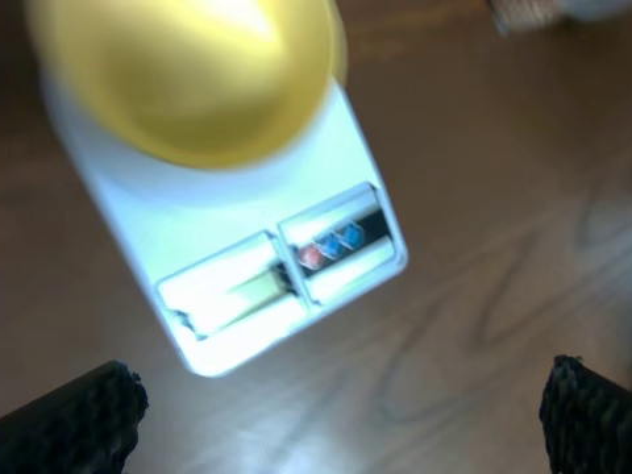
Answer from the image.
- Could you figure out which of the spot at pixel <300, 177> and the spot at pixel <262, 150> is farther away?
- The spot at pixel <300, 177>
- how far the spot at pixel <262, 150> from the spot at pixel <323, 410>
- 17.8cm
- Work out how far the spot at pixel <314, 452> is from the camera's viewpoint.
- 27.7cm
